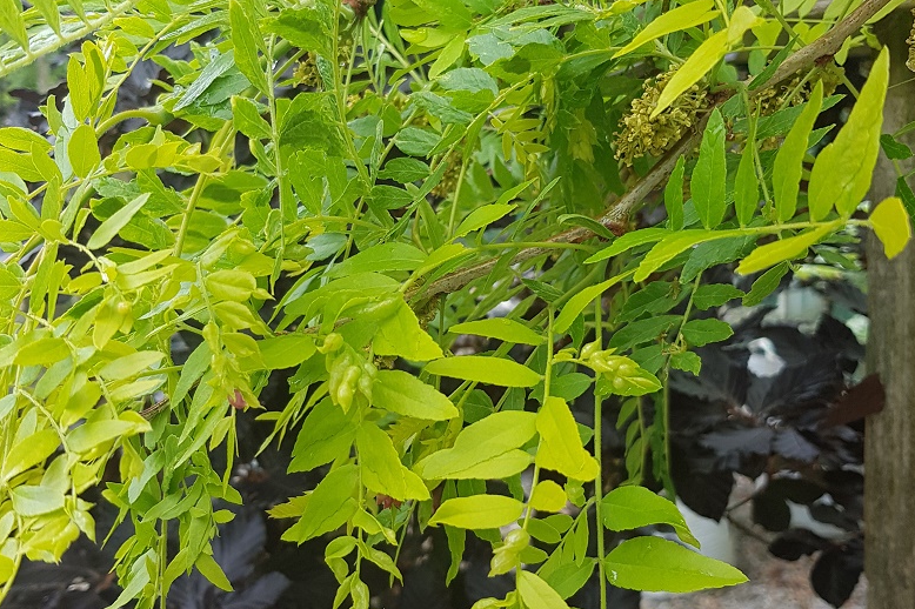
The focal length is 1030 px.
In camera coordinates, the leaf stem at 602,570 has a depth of 285 millimetres.
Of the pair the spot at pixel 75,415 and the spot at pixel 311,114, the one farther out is the spot at pixel 311,114.
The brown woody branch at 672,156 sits 327 millimetres from the camera.
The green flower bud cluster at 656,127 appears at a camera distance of 327 millimetres.
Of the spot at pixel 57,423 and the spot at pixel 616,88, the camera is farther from the spot at pixel 616,88.
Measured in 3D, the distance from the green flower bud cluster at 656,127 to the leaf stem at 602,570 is 140 millimetres.
